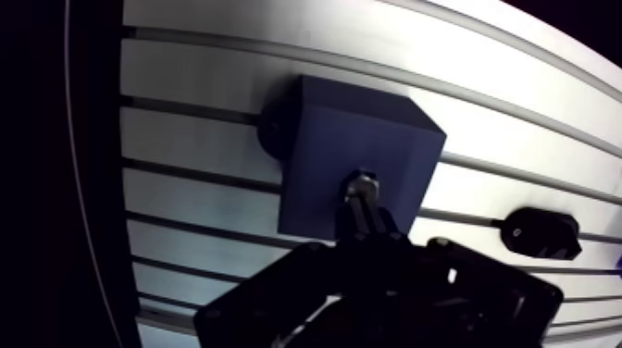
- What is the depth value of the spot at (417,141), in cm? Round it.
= 17
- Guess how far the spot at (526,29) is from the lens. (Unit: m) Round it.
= 0.20
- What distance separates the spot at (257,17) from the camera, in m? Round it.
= 0.21
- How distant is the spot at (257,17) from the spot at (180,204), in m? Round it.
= 0.15
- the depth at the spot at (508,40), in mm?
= 212
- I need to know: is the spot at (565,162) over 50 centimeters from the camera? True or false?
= false
